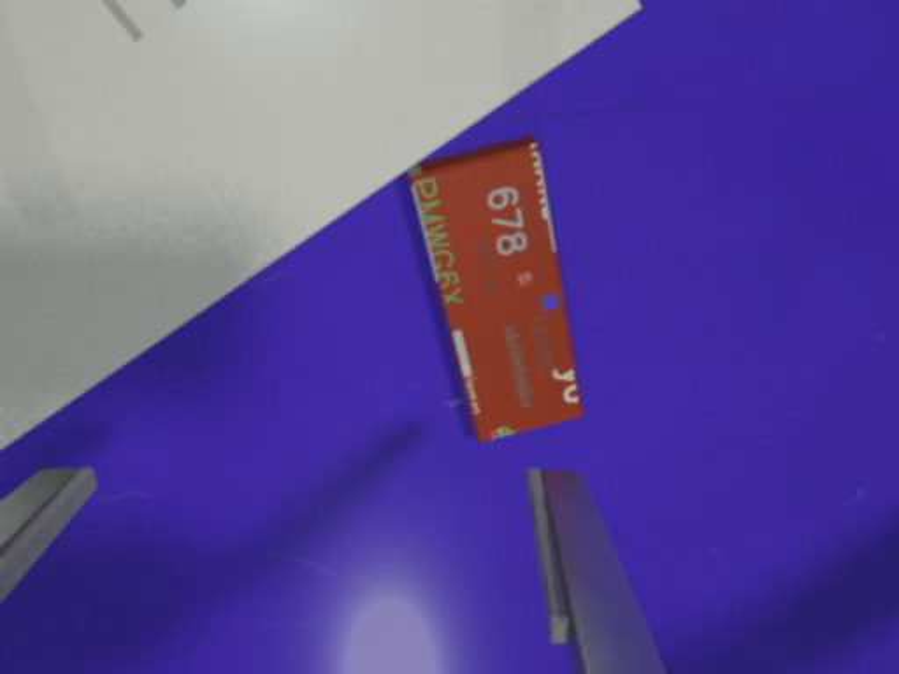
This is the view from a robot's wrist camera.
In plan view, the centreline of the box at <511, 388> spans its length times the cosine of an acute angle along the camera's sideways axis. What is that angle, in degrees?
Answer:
77°
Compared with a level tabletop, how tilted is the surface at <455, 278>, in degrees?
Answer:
0°
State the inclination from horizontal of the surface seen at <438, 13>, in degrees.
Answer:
0°
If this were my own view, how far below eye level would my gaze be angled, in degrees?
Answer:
61°
